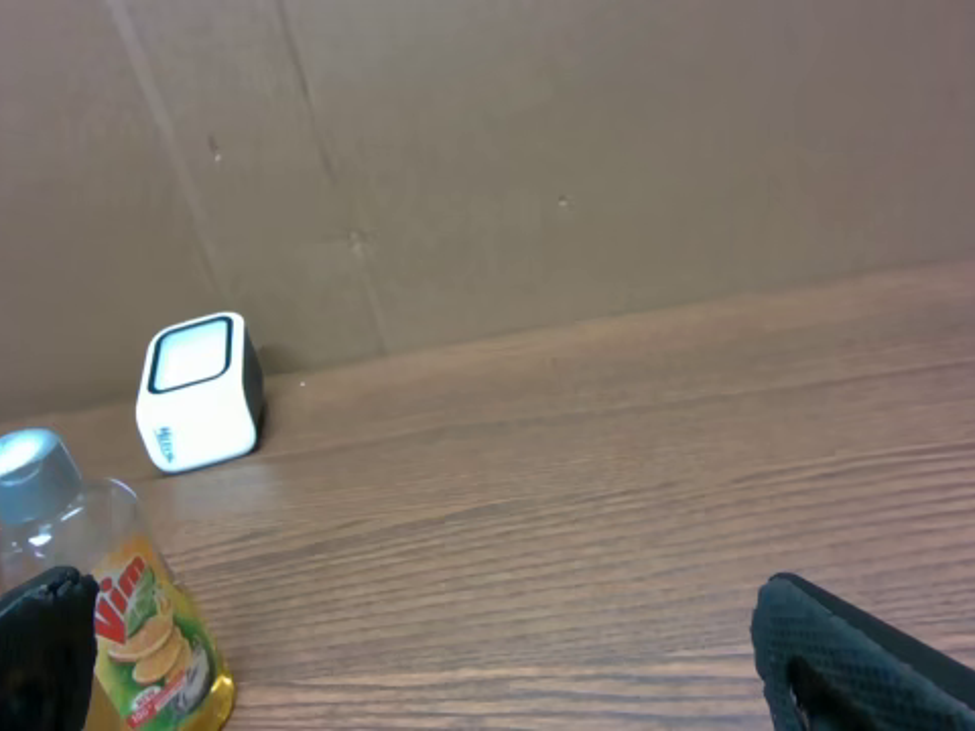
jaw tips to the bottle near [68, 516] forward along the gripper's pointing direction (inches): 5.3
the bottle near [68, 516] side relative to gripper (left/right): left
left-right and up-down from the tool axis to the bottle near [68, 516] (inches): left by 5.7, down by 3.5
